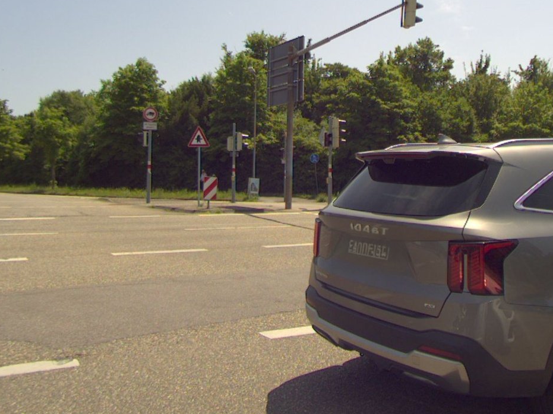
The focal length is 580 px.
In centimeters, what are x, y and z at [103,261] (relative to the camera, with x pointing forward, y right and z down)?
(897, -260, 78)

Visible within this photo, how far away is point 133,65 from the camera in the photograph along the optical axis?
46.3 m

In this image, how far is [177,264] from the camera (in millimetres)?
8785

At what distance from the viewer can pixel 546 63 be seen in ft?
172

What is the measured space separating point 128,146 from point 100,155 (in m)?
2.75

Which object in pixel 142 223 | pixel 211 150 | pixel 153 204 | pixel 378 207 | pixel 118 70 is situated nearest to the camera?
pixel 378 207

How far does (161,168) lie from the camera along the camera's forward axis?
45.8 metres

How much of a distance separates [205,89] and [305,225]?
44514mm

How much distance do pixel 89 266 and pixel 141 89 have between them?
39.0m

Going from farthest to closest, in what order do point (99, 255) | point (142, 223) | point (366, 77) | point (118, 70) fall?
point (118, 70)
point (366, 77)
point (142, 223)
point (99, 255)

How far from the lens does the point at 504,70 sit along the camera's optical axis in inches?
1836

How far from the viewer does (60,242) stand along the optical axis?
10.9m

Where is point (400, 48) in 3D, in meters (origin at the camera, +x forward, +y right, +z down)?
(49.26, 10.69, -13.09)

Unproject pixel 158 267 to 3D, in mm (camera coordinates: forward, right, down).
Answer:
(8539, -1687, 832)

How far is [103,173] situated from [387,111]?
1048 inches

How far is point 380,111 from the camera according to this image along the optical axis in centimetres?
3711

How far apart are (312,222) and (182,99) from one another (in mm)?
43511

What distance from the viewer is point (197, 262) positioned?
9.03 m

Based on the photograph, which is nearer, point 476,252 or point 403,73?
point 476,252

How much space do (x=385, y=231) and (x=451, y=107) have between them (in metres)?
39.5

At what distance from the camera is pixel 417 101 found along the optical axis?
127ft

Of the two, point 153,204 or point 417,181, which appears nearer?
point 417,181
